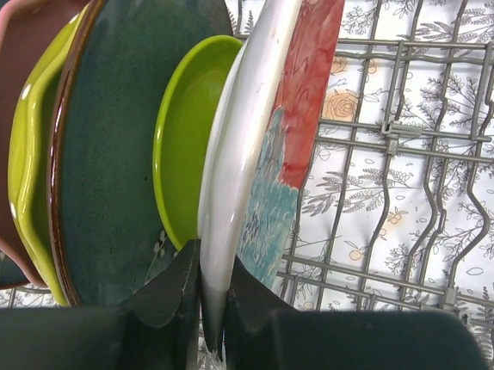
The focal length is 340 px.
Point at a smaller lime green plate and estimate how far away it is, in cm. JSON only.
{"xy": [195, 86], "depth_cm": 19.3}
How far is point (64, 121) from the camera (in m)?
0.10
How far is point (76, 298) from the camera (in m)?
0.13
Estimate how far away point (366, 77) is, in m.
0.27
